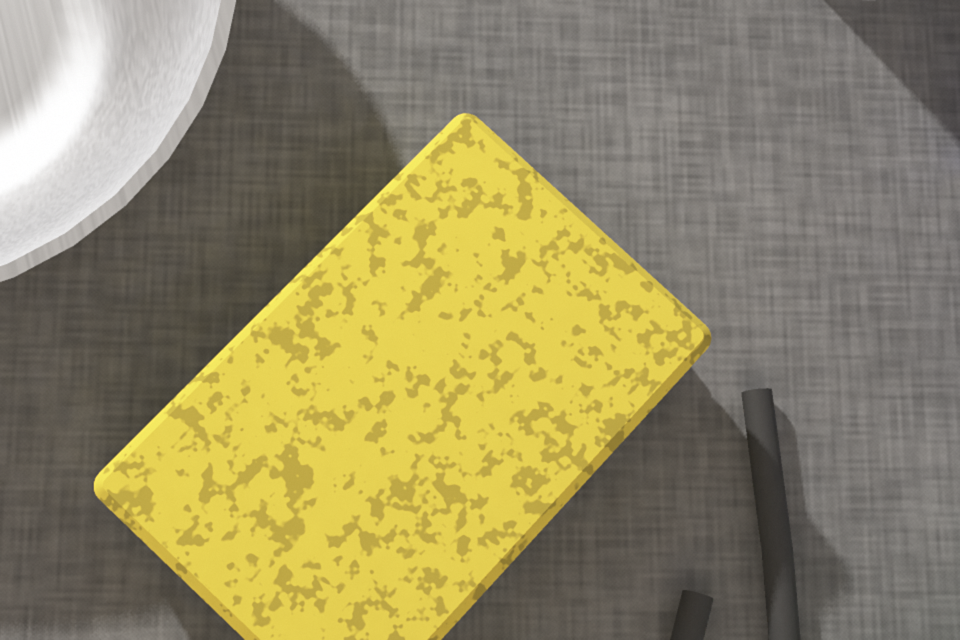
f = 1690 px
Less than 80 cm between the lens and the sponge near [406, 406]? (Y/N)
Y

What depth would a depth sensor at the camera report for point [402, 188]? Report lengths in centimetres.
~34.0 cm

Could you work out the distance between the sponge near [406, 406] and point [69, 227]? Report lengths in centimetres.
~7.4 cm

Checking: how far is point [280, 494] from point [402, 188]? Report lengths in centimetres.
~6.6 cm

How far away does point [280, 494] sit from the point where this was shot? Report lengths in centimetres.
~32.5 cm

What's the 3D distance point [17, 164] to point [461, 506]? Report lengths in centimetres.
~12.2 cm

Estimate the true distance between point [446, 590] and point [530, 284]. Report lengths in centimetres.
~6.3 cm

